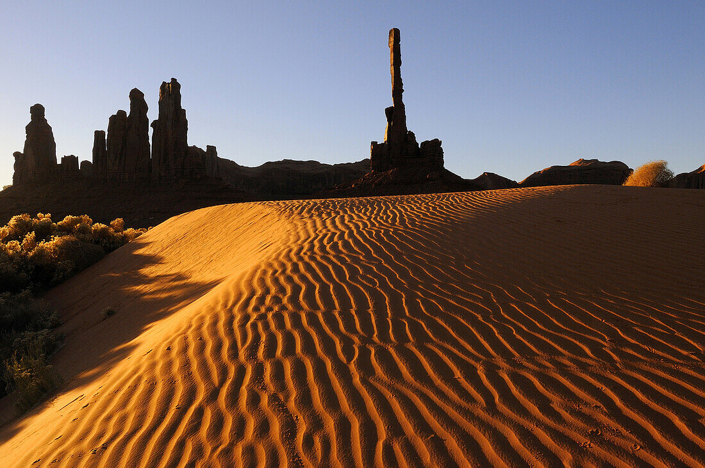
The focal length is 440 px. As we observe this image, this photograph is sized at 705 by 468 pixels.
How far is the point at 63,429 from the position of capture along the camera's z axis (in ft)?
11.4

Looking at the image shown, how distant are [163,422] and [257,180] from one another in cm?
5972

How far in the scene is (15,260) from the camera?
1079cm

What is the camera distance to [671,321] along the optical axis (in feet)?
14.3

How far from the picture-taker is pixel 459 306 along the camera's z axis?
479 centimetres

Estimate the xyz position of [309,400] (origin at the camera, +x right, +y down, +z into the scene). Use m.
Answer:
(-0.33, 1.26, 3.32)

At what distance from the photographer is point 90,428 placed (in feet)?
11.1

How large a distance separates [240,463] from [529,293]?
368 cm

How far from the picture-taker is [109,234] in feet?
48.1

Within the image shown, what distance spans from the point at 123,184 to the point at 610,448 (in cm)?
4560

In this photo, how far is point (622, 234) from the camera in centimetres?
736

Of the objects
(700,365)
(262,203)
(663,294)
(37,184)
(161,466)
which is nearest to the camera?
(161,466)

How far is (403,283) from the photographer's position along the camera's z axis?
18.0ft

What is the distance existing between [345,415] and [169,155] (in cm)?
4377

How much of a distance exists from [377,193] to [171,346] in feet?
93.0

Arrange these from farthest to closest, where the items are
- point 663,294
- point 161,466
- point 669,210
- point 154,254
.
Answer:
point 154,254
point 669,210
point 663,294
point 161,466

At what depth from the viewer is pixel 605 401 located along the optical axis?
10.2ft

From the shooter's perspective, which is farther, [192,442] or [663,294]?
[663,294]

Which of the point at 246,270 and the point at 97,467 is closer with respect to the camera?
the point at 97,467

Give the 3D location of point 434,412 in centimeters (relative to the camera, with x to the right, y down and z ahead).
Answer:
(58, 126, 311)

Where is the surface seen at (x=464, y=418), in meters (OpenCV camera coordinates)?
(0.77, 1.27, 3.04)

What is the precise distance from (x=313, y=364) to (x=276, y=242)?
456cm
